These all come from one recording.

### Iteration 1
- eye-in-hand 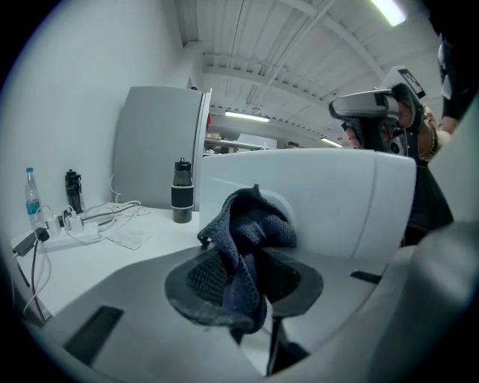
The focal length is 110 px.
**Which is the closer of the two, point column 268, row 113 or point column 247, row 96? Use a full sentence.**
Depth-wise, of point column 268, row 113 and point column 247, row 96, the nearer is point column 247, row 96.

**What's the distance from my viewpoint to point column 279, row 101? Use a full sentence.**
Measured from the camera, point column 279, row 101 is 2.36 m away.

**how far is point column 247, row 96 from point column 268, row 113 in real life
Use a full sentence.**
Taking depth into account, point column 268, row 113 and point column 247, row 96 are 0.94 m apart.


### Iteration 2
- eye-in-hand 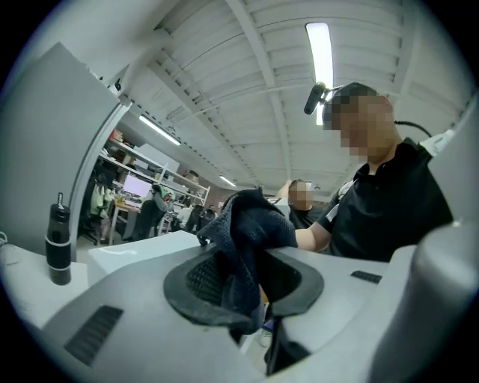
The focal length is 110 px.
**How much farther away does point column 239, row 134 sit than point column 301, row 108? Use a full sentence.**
The depth of point column 239, row 134 minus the depth of point column 301, row 108 comes out to 1.01 m.


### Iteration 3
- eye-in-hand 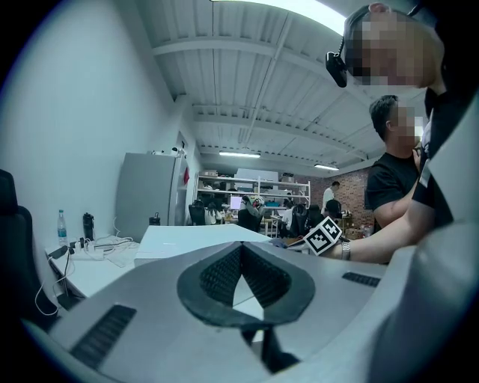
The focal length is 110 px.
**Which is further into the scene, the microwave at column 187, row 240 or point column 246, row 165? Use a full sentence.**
Of the pair the microwave at column 187, row 240 and point column 246, row 165, the one farther out is point column 246, row 165.

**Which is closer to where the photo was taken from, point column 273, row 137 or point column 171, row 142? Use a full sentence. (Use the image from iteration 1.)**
From the camera's viewpoint, the closer of point column 273, row 137 and point column 171, row 142 is point column 171, row 142.

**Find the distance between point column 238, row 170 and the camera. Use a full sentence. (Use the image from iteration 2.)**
Point column 238, row 170 lies at roughly 4.34 m from the camera.

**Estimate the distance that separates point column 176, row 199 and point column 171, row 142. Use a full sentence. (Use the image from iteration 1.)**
The 3D distance between point column 176, row 199 and point column 171, row 142 comes to 0.37 m.

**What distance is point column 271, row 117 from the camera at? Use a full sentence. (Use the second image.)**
The estimated depth of point column 271, row 117 from the camera is 1.76 m.

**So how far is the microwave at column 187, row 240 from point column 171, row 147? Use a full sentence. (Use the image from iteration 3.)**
Taking depth into account, the microwave at column 187, row 240 and point column 171, row 147 are 1.53 m apart.

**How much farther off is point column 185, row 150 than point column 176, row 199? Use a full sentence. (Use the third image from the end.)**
Measured from the camera, point column 185, row 150 sits behind point column 176, row 199 by 0.19 m.

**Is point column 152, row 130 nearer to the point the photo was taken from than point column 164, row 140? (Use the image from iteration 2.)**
yes

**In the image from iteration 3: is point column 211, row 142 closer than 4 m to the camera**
yes

